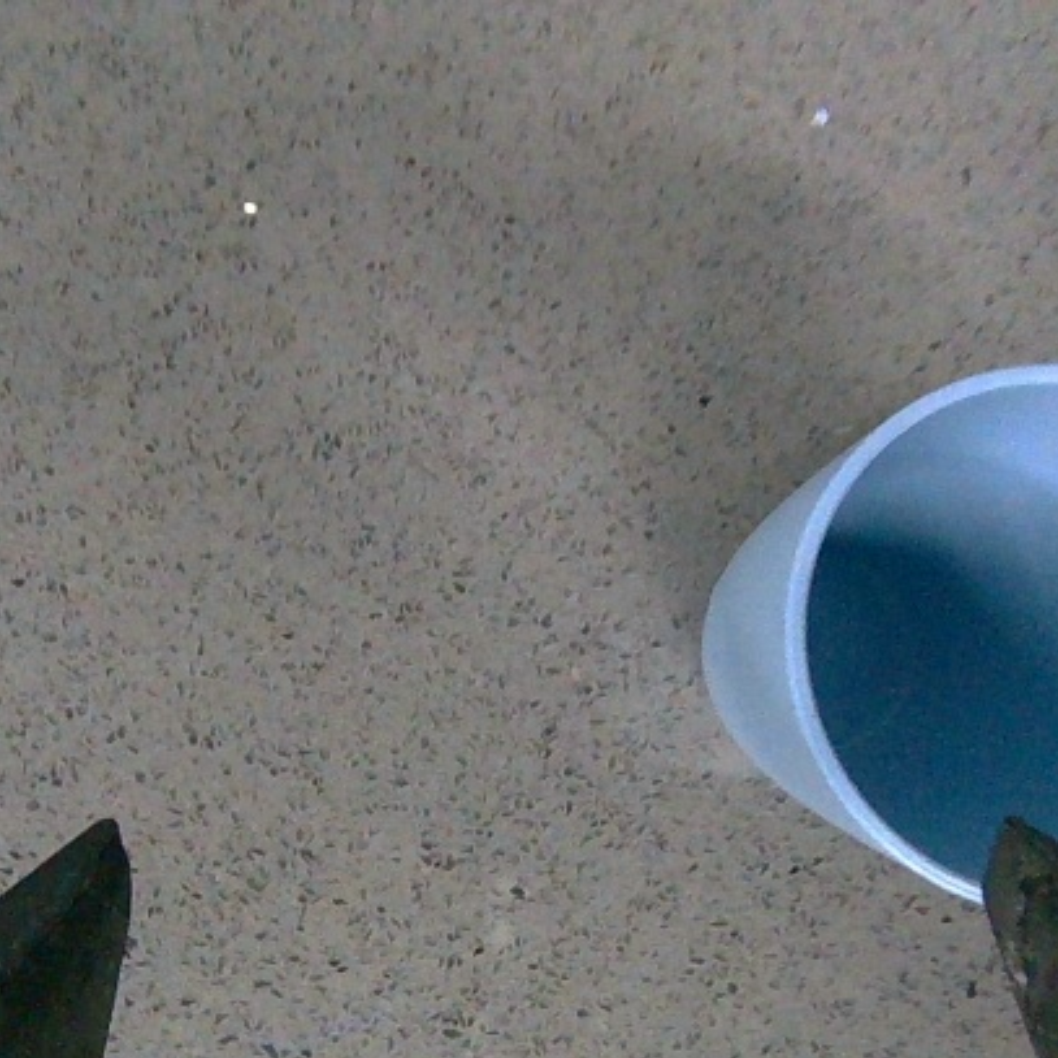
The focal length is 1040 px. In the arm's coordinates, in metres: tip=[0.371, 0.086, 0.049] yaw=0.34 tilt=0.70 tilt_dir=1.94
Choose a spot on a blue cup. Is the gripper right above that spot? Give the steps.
Blue cup: at (1028, 638)
Spot straight below the gripper: (489, 839)
Gap right in the image ≈ 0.105 m
Gap up in the image ≈ 0.042 m
Image right, in the arm's axes = (cos(yaw), sin(yaw)) = (cos(0.34), sin(0.34)) = (0.943, 0.333)
Image up, in the arm's axes = (-sin(yaw), cos(yaw)) = (-0.333, 0.943)
Move = gap right · image right + gap up · image up = 0.105 · (0.943, 0.333) + 0.042 · (-0.333, 0.943) = (0.085, 0.075) m
New position = tip + move = (0.371, 0.086) + (0.085, 0.075) = (0.456, 0.161) m
Distance to move = √(0.085² + 0.075²) = 0.113 m
Lined up (within 0.02 m)? 0.113 ≥ 0.02, so no
